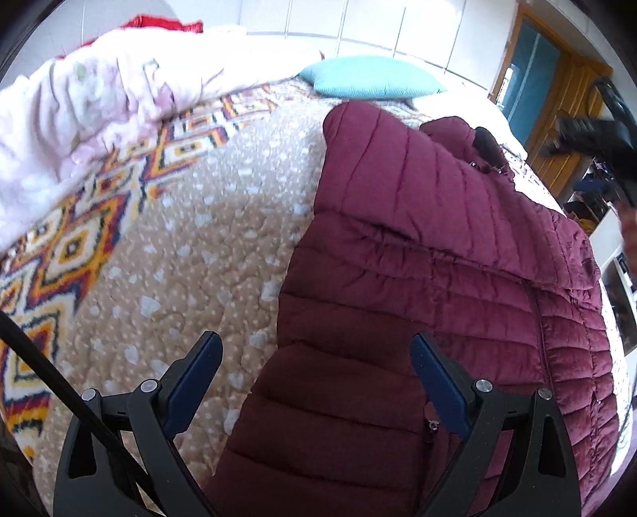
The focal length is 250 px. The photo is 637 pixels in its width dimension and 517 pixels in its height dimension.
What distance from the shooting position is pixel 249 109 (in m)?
0.461

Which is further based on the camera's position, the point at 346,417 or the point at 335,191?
the point at 335,191

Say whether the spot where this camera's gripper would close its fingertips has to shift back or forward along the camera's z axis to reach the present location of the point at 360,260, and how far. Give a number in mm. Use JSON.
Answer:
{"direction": "forward", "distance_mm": 44}

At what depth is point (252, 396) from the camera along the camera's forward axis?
0.114m

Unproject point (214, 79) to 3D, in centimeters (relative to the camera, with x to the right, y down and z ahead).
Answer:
(-24.7, -45.0, 42.3)

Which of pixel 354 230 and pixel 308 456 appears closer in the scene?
pixel 308 456

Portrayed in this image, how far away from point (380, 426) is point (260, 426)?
0.063 metres

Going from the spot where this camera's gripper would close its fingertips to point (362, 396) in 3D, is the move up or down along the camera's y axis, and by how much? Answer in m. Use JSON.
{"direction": "down", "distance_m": 0.036}

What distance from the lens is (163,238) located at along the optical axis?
19.1 centimetres

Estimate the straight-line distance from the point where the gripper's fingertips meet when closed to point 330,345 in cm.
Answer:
1.3

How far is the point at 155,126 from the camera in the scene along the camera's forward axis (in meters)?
0.348

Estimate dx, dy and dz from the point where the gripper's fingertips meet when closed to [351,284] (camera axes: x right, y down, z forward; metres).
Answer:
(0.023, -0.023, 0.031)

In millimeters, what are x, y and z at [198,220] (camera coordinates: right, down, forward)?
(-113, -44, 211)

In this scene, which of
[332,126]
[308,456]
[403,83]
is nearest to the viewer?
[308,456]

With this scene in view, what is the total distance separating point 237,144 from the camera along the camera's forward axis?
0.319 m

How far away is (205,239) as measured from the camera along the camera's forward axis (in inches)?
7.77

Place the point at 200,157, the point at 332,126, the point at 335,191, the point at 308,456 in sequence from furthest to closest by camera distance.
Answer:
the point at 200,157 > the point at 332,126 > the point at 335,191 > the point at 308,456

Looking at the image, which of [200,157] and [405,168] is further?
[200,157]

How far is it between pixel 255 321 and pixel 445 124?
51.1cm

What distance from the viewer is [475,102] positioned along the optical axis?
0.569 m

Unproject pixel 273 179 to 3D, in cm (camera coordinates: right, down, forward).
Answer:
(-5.0, -9.9, 26.5)

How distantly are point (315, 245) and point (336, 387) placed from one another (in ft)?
0.316

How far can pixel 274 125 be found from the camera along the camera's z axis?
384 mm

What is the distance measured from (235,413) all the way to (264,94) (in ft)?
2.452

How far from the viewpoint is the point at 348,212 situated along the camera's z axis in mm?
183

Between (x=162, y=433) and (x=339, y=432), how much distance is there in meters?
0.089

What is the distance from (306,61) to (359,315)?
102.1 cm
